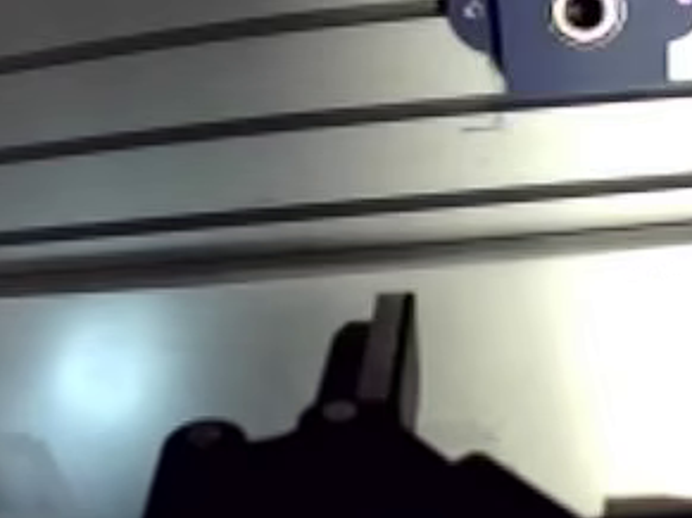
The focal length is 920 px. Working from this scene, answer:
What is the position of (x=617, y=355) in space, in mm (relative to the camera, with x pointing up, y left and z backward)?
(-54, -148, -484)

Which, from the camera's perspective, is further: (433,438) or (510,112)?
(433,438)

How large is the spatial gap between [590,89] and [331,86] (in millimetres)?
122

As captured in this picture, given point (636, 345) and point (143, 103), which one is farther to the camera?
point (636, 345)

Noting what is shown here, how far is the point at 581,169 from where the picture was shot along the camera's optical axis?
17.19 inches

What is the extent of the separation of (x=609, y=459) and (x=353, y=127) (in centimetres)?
25.7

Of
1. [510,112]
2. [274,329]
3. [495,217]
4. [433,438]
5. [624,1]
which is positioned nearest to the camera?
[624,1]

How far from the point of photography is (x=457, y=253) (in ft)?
1.530

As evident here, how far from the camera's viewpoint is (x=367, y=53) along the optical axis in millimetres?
418

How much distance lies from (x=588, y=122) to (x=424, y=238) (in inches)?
4.09

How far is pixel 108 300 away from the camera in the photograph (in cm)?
49.5

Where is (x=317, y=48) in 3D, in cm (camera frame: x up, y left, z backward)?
(9.8, 1.4, -42.0)

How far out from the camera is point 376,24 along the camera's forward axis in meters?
0.410

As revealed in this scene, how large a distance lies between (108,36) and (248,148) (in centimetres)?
9.0

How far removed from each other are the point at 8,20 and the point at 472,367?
30.8 cm

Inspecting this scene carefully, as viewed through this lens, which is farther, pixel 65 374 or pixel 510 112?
pixel 65 374

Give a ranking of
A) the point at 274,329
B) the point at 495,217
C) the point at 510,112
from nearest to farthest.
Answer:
the point at 510,112 < the point at 495,217 < the point at 274,329

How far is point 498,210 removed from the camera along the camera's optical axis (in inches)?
17.96

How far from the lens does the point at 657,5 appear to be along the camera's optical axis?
0.365m

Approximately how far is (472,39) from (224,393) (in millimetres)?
251

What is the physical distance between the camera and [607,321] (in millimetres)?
473

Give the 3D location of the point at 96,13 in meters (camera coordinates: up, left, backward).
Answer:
(0.117, 0.124, -0.422)

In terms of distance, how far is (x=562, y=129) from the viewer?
42.7 cm
